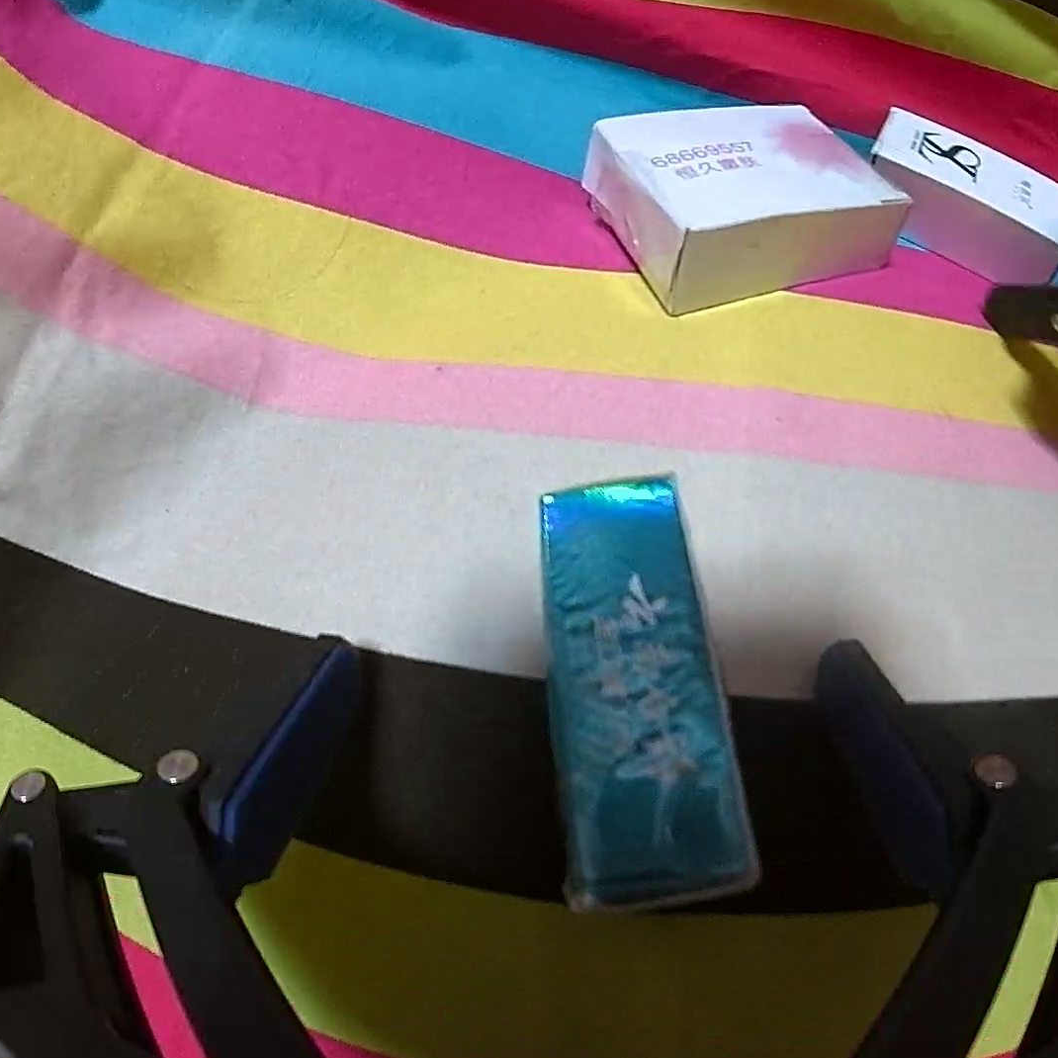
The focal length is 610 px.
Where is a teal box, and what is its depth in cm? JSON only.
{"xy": [643, 716], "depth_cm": 8.2}
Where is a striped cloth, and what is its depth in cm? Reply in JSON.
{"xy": [285, 251], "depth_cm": 16.2}
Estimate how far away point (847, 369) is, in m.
0.17
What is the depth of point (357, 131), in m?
0.17
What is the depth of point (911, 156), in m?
0.18
